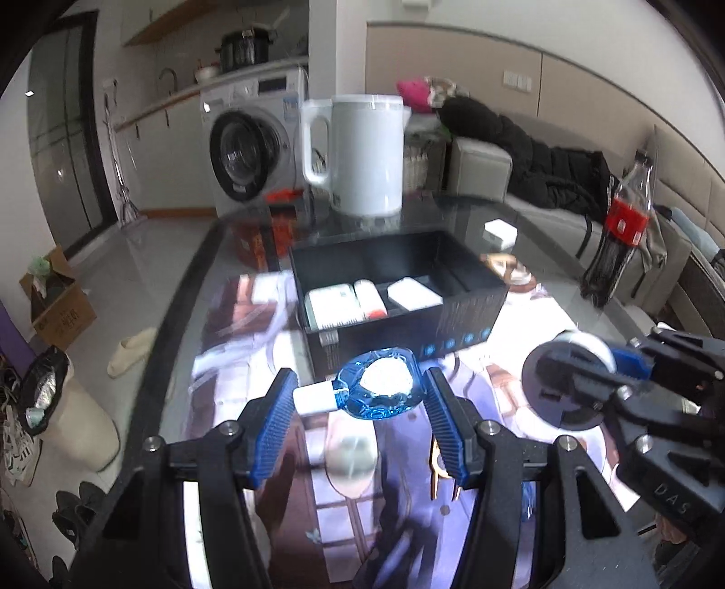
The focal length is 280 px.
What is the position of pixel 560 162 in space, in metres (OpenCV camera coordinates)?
(0.907, -0.629, 0.908)

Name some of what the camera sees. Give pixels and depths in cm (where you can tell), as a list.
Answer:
- black box [453,317]: 21.8 cm
- cola bottle [621,231]
- small blue bottle [379,391]: 10.9 cm
- white kettle [363,154]: 43.8 cm

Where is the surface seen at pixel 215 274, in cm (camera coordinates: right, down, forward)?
(-21.1, -3.9, 36.3)

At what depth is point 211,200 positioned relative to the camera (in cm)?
154.2

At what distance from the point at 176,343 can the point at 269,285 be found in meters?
0.137

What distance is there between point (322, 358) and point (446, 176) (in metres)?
1.285

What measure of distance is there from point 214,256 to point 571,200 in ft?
4.094

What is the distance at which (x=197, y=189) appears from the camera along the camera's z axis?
1.503 metres

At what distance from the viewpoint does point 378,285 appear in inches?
12.65

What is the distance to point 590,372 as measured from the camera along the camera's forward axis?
8.8 cm

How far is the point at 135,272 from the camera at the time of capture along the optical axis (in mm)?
1171

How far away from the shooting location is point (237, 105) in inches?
39.01

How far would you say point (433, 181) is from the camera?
1.242m

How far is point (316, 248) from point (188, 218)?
74.49 inches

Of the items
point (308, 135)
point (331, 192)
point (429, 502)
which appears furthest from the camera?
point (331, 192)

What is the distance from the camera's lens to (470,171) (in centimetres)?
81.9

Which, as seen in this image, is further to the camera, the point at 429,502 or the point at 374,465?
the point at 374,465

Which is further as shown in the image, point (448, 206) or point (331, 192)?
point (448, 206)
